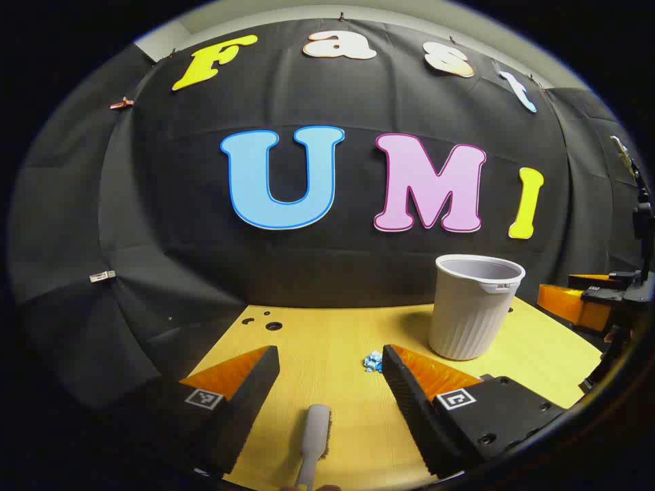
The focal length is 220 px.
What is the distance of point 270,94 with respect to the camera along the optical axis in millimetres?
452

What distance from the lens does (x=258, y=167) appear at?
1.727 feet

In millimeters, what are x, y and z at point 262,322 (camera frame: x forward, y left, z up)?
(644, 212, -281)

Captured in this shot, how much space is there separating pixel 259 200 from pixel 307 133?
24.0cm

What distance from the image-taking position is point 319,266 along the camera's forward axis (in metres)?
0.647

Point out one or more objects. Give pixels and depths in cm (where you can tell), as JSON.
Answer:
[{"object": "yellow wooden desktop", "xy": [331, 334], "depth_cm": 58.1}, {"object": "grey plastic broom handle", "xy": [314, 440]}]

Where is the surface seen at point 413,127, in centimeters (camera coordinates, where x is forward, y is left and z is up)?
(48.6, -23.6, 37.2)

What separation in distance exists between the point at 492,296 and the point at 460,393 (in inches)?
14.34

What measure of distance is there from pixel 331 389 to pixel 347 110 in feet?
2.494

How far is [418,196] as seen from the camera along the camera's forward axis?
54.9cm

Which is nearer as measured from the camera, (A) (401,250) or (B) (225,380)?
(B) (225,380)

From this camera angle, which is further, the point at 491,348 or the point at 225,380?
the point at 491,348

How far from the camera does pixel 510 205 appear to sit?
468mm

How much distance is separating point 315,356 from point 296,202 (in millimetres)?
454

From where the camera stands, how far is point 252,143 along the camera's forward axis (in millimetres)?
502

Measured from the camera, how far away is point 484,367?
0.327 m

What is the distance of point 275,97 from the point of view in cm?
45.7

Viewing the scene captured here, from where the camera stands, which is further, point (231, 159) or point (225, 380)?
point (231, 159)
